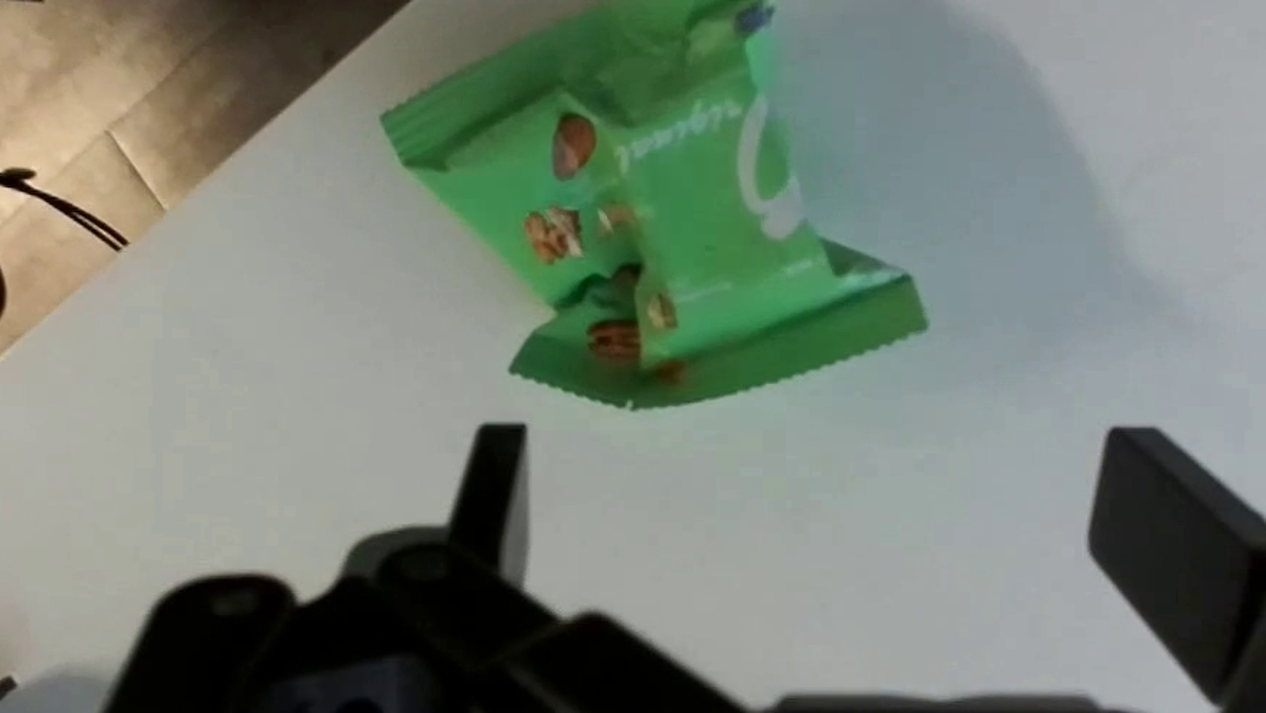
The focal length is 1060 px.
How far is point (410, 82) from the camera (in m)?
0.254
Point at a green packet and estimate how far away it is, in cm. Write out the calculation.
Location: (597, 145)
Edge pixels: (569, 19), (728, 393)
Span in the image = sqrt((728 - 569)**2 + (393 - 19)**2) = 406 px
True span ~ 8.5 cm
Depth = focal length * true span / span in the image = 1060 * 8.5 / 406 = 22.2 cm
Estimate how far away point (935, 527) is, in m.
0.246
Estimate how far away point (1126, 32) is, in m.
0.223
